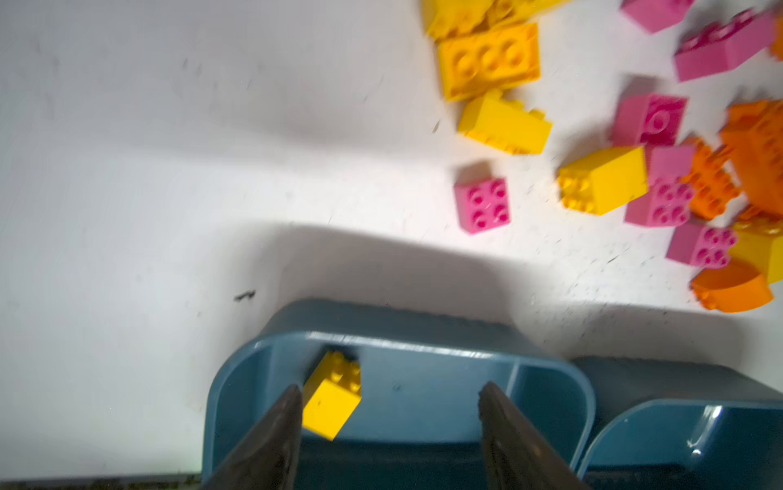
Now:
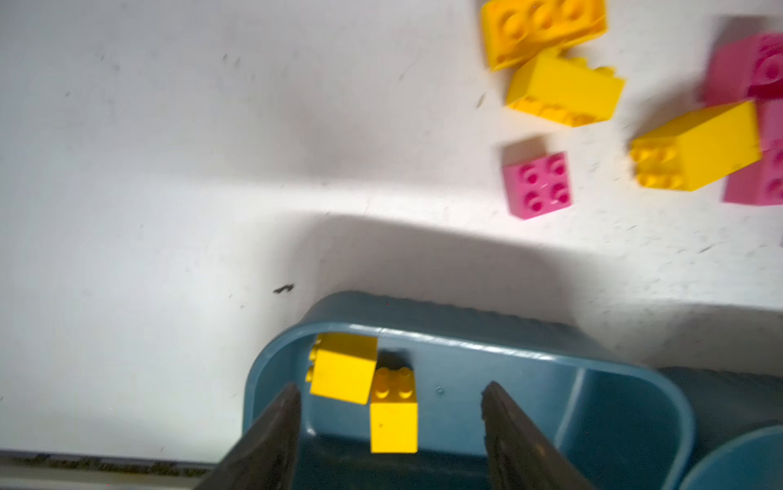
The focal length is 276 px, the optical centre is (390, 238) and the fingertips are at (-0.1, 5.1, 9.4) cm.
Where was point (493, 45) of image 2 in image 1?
[448, 79]
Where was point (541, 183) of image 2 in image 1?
[486, 203]
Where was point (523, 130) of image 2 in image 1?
[473, 155]
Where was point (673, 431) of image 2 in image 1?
[581, 411]
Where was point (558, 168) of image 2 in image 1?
[500, 192]
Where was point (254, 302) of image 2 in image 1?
[213, 310]
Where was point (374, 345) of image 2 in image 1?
[337, 352]
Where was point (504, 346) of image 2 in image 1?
[451, 347]
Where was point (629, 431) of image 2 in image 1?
[551, 413]
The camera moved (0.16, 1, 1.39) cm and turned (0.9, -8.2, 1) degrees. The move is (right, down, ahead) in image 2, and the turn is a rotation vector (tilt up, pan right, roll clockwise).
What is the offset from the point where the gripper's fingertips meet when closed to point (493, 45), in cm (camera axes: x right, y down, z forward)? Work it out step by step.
Same point in image 1: (448, 79)
Lens distortion: small
With the camera's turn undone = (448, 79) rotated by (-0.9, 8.2, -1) degrees = (487, 77)
Disparity in y = 77 − 45 = 32 px
Pixels from centre = 77 − 238 = -161 px
Depth = (focal length × move down − pixels from centre × move ahead) ÷ disparity = (276 × 1 − (-161) × 1.39) ÷ 32 = (276 − (-223.79)) ÷ 32 = 499.79 ÷ 32 = 15.6 cm
Right of the camera ≈ 5.8 cm
Down from the camera ≈ -10.2 cm
Offset = (right, down, depth) − fingertips = (5.8, -10.2, 15.6) − (-0.1, 5.1, 9.4) = (5.9, -15.3, 6.2) cm
Between the fingers? no
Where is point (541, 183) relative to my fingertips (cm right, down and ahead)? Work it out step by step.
Same point in image 1: (486, 203)
Lens distortion: small
With the camera's turn undone = (486, 203) rotated by (-0.9, 8.2, -1) degrees = (532, 203)
Disparity in y = 203 − 183 = 20 px
Pixels from centre = 203 − 238 = -35 px
Depth = (focal length × move down − pixels from centre × move ahead) ÷ disparity = (276 × 1 − (-35) × 1.39) ÷ 20 = (276 − (-48.65)) ÷ 20 = 324.65 ÷ 20 = 16.2 cm
Right of the camera ≈ 8.9 cm
Down from the camera ≈ -3.0 cm
Offset = (right, down, depth) − fingertips = (8.9, -3.0, 16.2) − (-0.1, 5.1, 9.4) = (9.0, -8.1, 6.8) cm
Between the fingers? no
